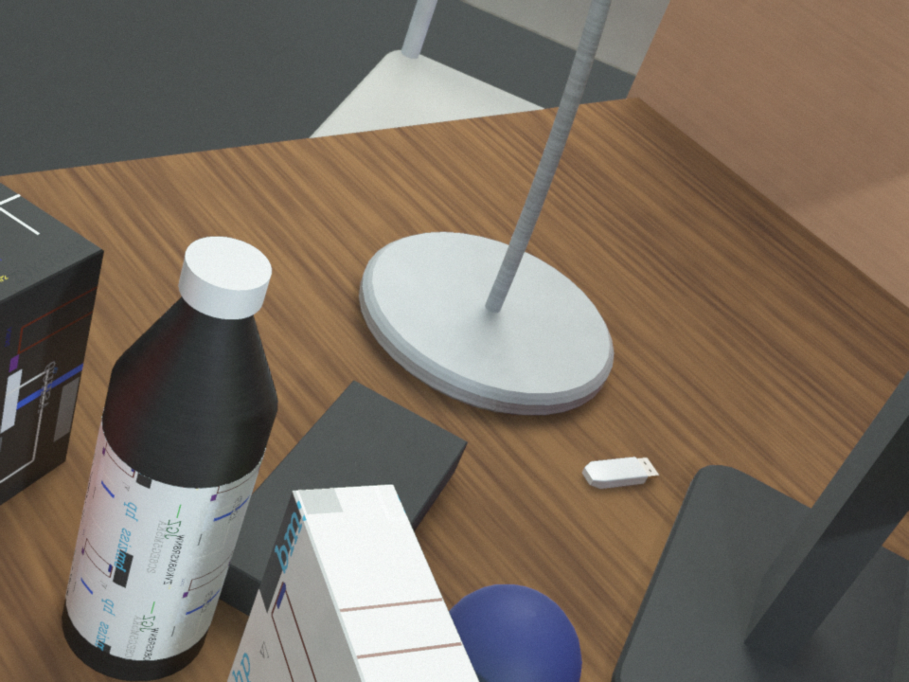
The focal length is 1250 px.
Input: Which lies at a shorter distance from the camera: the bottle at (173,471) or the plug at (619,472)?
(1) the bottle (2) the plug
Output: 1
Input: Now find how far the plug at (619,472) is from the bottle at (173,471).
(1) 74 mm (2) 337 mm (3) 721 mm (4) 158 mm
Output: 2
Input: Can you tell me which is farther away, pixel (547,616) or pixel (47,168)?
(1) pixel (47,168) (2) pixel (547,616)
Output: 1
